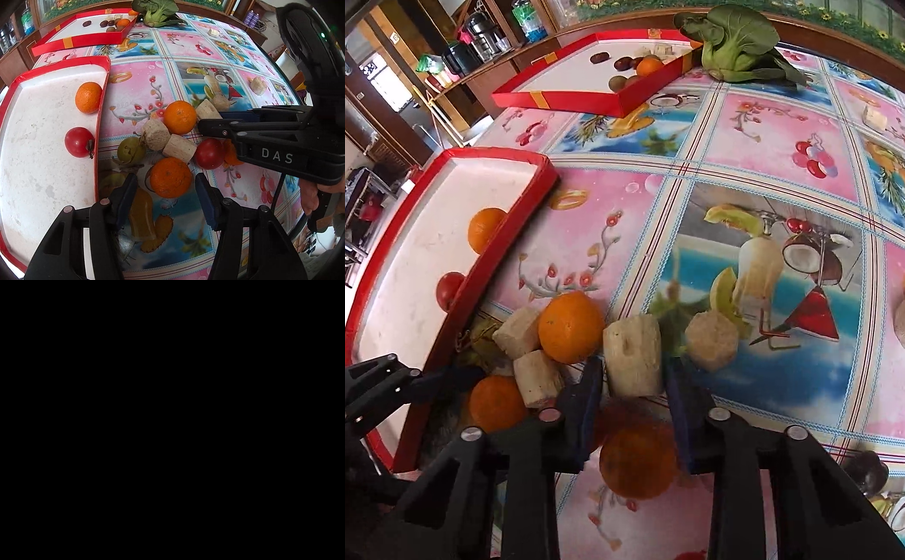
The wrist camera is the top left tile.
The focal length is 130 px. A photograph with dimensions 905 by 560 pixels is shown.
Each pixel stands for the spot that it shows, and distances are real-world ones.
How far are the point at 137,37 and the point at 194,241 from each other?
36.9 cm

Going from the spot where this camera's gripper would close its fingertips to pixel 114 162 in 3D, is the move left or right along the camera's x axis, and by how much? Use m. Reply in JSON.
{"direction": "left", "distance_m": 0.052}

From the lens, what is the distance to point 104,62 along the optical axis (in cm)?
14.8

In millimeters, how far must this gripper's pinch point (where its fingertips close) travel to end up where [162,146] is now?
31

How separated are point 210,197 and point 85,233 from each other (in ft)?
0.404

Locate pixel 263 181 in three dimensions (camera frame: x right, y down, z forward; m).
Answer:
(0.140, 0.057, 0.146)

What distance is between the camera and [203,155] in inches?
4.73

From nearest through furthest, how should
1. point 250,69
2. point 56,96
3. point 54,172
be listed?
point 54,172 → point 56,96 → point 250,69

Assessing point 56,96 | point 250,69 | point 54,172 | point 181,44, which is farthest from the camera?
point 250,69

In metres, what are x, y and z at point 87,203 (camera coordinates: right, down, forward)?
(-0.076, 0.060, 0.103)

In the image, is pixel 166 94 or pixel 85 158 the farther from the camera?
pixel 166 94

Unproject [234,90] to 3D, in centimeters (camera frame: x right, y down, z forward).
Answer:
(12.2, -9.0, 20.1)

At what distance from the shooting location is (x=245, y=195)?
0.135 metres

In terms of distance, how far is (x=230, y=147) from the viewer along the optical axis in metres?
0.128

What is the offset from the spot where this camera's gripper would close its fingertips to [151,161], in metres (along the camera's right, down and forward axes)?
(-0.015, -0.014, 0.004)

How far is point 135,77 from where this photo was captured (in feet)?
0.567

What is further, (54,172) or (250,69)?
(250,69)

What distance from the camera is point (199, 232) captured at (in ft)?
0.369

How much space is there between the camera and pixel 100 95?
0.123 meters

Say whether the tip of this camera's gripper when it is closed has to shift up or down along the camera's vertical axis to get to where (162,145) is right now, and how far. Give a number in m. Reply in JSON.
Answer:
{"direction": "up", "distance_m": 0.031}

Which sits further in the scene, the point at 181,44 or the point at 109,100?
the point at 181,44

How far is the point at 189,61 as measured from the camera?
0.208 metres

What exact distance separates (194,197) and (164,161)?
5.4cm

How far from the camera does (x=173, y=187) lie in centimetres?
10.1

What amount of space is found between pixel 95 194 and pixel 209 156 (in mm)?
105

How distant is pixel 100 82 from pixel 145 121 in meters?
0.088

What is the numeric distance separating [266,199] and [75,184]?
0.241 meters
